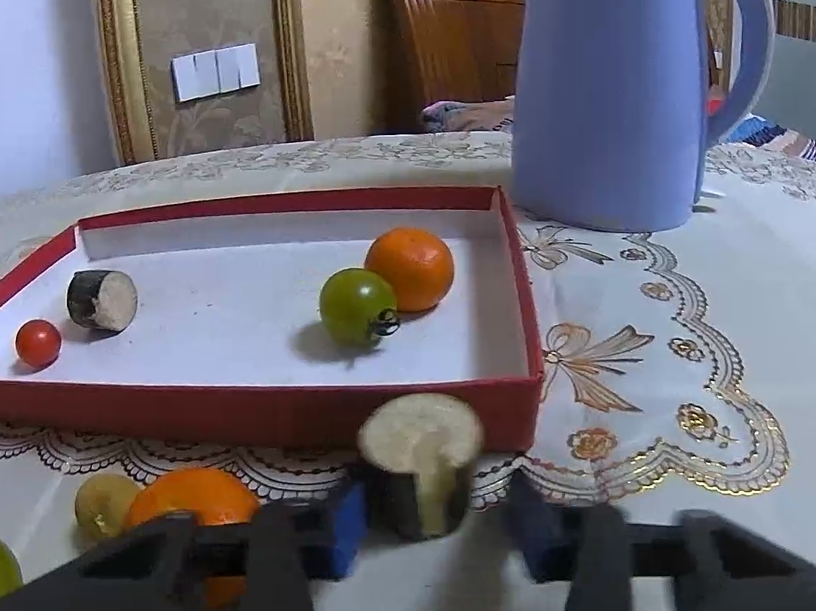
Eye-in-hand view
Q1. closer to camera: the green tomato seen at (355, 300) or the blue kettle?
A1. The green tomato

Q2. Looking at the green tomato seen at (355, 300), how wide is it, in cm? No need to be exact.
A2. 3cm

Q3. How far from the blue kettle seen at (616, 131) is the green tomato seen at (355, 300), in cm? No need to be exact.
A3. 23cm

